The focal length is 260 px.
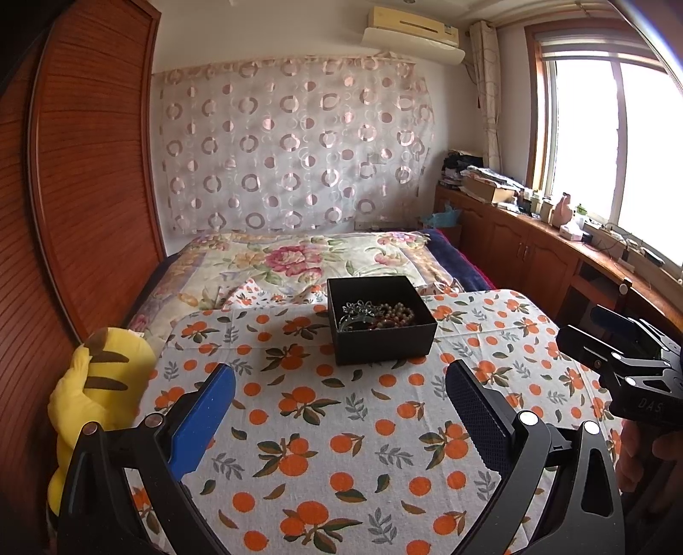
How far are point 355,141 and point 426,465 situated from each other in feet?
7.04

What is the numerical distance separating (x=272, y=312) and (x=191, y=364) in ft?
0.52

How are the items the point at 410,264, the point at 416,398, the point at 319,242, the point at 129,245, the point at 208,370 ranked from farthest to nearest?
the point at 319,242 > the point at 410,264 > the point at 129,245 > the point at 208,370 > the point at 416,398

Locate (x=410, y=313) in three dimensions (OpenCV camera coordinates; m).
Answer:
(0.103, 0.034, 0.378)

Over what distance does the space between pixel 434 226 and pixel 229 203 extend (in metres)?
1.63

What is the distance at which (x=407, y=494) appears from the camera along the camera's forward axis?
181 millimetres

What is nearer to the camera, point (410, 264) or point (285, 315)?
point (285, 315)

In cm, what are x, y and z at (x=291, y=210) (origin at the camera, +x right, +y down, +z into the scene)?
(-40.7, -66.0, 206.9)

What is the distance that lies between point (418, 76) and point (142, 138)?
208.3 centimetres

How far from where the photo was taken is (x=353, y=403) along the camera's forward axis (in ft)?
0.90

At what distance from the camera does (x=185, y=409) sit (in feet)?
0.23

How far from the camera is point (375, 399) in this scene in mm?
279

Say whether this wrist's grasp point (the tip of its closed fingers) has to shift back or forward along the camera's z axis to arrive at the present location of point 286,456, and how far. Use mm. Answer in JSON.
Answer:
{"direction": "forward", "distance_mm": 85}

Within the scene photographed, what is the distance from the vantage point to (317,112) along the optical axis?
5.554 ft

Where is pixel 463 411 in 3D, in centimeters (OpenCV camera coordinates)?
(4.9, 4.9, 8.9)

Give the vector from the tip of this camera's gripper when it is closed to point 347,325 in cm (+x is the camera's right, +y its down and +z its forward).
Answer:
(0.9, 1.4, 23.9)

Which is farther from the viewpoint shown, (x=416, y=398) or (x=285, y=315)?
(x=285, y=315)

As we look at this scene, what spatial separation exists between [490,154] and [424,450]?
2.28 metres

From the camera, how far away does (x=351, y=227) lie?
2.24 m

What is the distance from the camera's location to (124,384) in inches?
13.99

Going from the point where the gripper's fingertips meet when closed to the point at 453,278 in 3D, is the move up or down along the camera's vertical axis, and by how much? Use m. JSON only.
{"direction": "up", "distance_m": 0.084}

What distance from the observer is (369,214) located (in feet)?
7.21

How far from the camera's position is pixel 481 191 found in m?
1.63

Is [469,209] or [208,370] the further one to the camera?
[469,209]

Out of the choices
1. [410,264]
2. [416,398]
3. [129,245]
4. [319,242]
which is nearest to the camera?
[416,398]

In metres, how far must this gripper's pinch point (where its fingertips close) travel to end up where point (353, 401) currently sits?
0.17

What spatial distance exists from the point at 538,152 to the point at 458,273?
136.5cm
